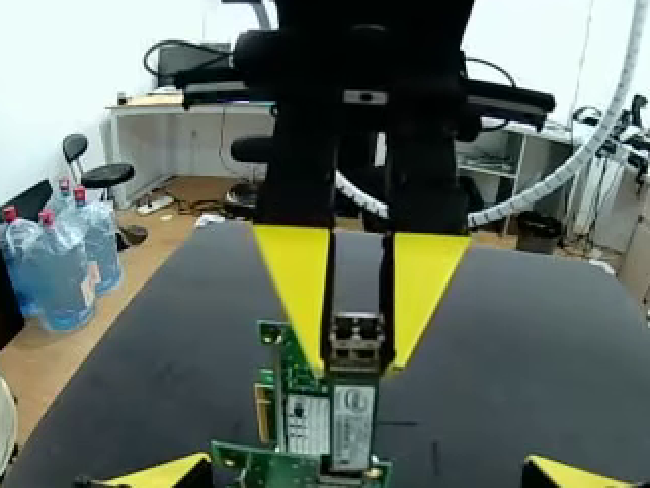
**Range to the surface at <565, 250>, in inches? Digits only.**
94

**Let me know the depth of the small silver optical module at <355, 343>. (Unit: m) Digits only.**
0.13

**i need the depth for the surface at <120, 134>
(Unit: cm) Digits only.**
264

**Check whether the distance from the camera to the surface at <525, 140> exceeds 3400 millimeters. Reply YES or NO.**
NO

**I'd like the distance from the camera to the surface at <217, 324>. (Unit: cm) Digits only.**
44

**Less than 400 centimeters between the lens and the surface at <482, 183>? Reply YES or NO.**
YES

